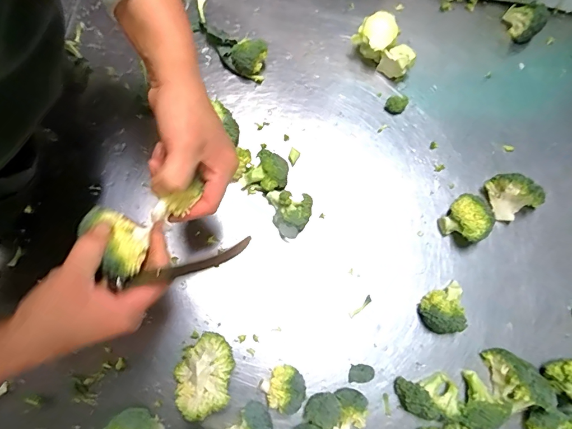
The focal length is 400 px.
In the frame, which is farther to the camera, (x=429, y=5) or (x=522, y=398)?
(x=429, y=5)

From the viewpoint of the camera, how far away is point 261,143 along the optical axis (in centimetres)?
53.7

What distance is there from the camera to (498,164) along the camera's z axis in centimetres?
53.7

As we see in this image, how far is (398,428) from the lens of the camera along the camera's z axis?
44.7 centimetres

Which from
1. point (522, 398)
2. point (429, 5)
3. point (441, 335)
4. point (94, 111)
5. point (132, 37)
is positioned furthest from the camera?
point (429, 5)

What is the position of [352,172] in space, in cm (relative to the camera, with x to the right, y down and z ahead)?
(8.9, -5.6, 53.7)

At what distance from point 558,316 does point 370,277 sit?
230 millimetres

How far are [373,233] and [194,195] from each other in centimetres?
24.9

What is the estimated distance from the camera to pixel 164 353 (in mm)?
454

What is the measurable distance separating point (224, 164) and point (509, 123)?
42.4 centimetres

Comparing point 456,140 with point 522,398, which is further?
point 456,140

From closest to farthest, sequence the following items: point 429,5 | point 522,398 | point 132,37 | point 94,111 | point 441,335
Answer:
point 132,37 → point 522,398 → point 441,335 → point 94,111 → point 429,5

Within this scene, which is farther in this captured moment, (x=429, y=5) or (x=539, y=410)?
(x=429, y=5)

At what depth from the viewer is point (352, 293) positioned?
48.9 centimetres

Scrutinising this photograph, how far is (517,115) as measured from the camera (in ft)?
1.836

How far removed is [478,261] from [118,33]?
0.598 m

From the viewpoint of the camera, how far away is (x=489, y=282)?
0.500 metres

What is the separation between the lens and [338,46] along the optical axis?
58.2cm

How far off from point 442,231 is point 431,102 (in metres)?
0.186

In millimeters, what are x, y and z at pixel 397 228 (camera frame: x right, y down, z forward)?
(142, 18, 513)

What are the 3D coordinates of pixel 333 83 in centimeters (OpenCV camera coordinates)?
(6.7, -18.5, 56.7)

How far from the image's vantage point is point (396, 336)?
47.6cm

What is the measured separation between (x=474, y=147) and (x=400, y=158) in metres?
0.104
